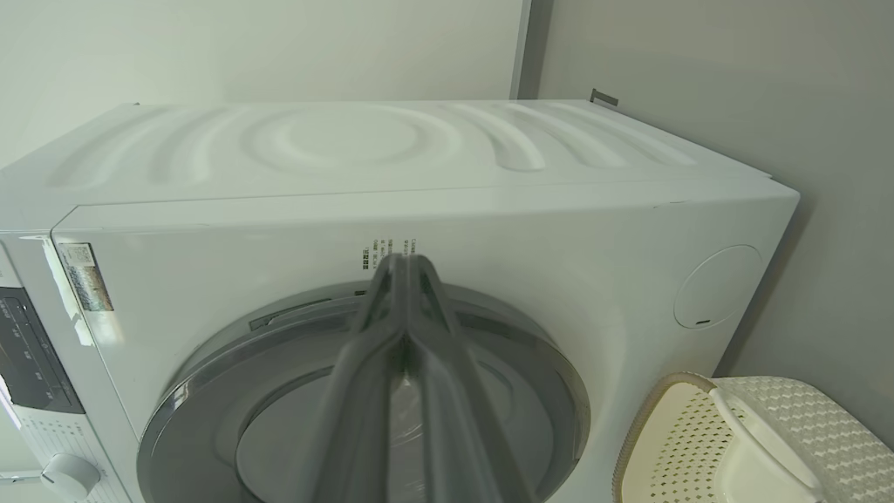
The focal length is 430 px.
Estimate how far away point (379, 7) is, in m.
0.792
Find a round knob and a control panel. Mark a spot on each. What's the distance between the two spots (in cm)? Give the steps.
Round knob: pixel (69, 473), depth ≈ 38.7 cm
Control panel: pixel (11, 342), depth ≈ 33.0 cm
Gap in the image plane ≈ 13.8 cm
Depth gap = 38.7 − 33.0 = 5.7 cm
Distance = √(gap in the image plane² + depth gap²) = √(13.8² + 5.7²) = 14.9 cm
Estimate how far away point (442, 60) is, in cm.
84.7
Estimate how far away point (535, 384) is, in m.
0.391
